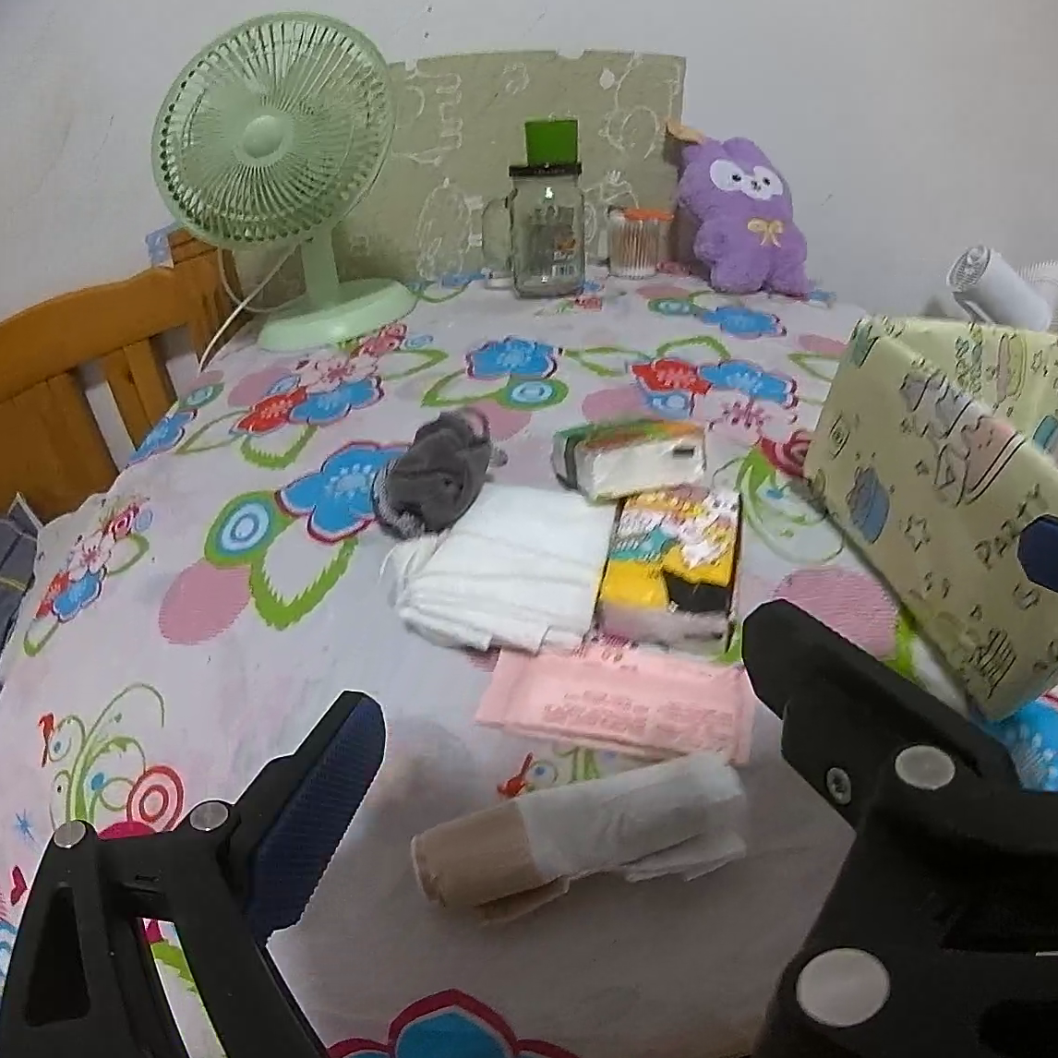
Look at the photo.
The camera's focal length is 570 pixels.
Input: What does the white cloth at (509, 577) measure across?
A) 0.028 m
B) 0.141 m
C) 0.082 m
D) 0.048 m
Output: C)
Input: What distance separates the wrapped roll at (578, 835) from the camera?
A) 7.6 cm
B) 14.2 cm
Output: B)
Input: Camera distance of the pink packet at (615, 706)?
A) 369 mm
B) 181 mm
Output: B)
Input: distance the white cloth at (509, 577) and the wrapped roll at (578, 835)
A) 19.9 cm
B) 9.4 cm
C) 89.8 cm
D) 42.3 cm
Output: B)
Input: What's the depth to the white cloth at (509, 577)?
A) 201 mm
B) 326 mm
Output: A)
